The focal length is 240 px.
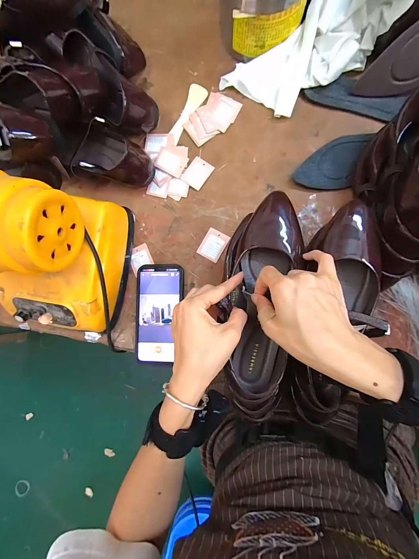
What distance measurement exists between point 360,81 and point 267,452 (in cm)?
59.0

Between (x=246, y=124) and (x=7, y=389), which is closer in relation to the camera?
(x=246, y=124)

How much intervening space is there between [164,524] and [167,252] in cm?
35.3

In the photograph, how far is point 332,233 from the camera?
302mm

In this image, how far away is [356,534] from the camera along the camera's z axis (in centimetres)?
21.7

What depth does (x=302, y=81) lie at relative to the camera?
1.287 feet

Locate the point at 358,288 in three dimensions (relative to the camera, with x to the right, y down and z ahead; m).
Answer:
(0.194, 0.012, 0.312)

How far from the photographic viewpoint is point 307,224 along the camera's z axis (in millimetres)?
394

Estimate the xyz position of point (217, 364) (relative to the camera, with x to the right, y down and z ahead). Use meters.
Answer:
(0.008, 0.087, 0.244)

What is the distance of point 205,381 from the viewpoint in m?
0.241

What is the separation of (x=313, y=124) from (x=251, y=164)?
12.2 centimetres

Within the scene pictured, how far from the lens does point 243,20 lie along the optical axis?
0.357m

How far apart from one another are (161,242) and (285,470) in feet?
1.251

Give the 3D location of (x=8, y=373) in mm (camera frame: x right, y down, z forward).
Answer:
(-1057, 494, 1260)

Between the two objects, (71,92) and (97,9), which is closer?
(71,92)

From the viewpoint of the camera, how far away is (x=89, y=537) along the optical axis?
0.815ft

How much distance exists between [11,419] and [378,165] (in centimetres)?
190.1

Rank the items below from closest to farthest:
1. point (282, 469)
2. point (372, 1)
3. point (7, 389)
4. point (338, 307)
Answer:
1. point (338, 307)
2. point (282, 469)
3. point (372, 1)
4. point (7, 389)

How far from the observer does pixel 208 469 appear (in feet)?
1.424

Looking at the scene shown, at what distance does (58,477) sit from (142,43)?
6.872 ft

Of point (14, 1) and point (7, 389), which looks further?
point (7, 389)

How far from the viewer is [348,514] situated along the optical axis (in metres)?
0.242

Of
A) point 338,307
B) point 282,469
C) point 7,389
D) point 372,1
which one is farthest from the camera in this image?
point 7,389
